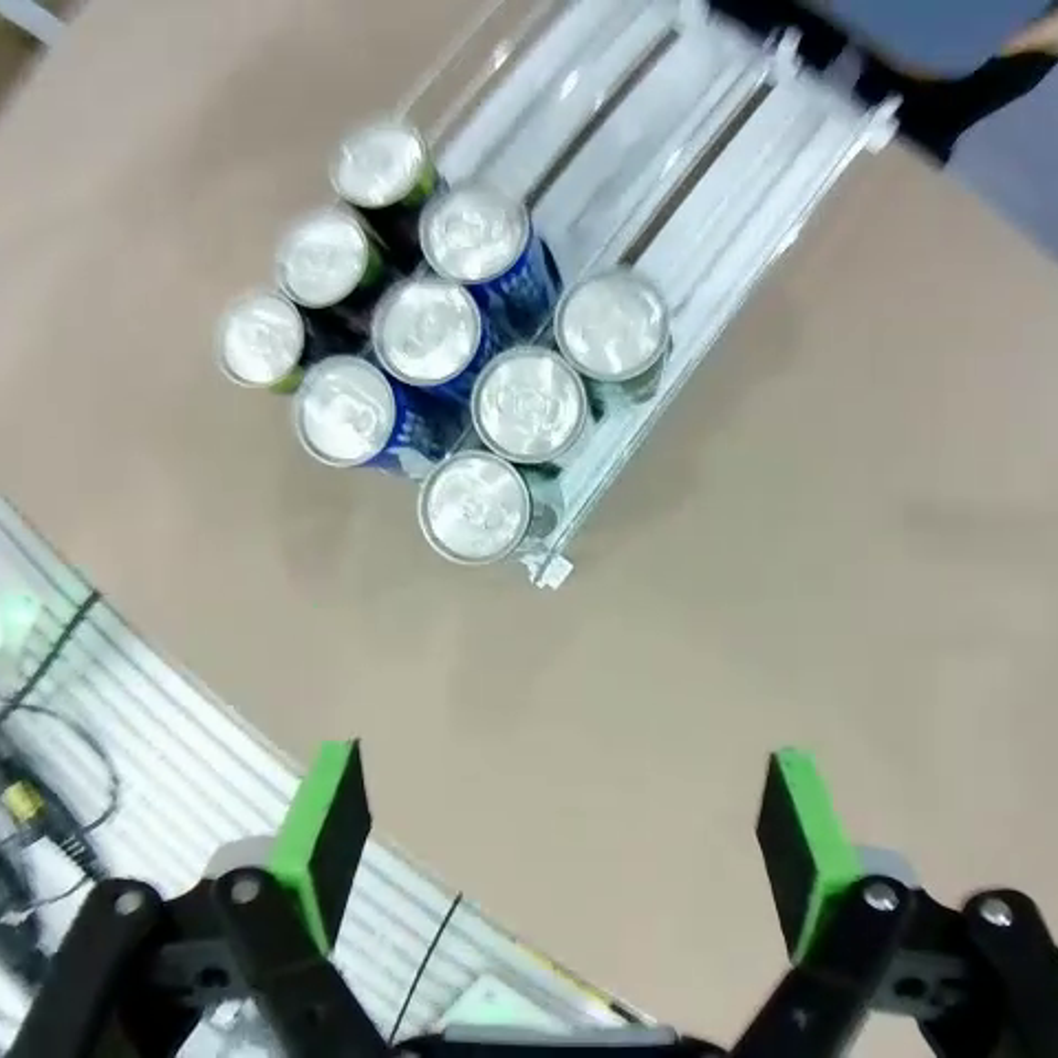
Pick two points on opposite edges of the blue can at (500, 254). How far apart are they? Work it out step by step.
Real size: about 4.2 cm
Edges: (466, 285), (532, 225)
Size in the image = sqrt((532 - 466)^2 + (285 - 225)^2) = 89 px
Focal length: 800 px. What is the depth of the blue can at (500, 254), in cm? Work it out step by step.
Distance from the camera = focal length * real size / size in the image = 800 * 4.2 / 89 = 37.8 cm
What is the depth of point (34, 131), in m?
0.540
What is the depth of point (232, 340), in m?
0.391
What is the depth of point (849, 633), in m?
0.479
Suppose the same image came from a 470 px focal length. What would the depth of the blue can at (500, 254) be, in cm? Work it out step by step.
Distance from the camera = focal length * real size / size in the image = 470 * 4.2 / 89 = 22.2 cm
